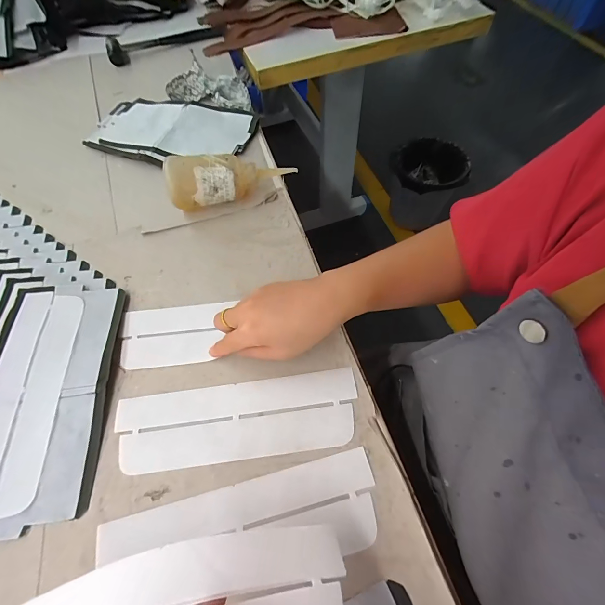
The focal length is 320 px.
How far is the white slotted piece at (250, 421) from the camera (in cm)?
29.9
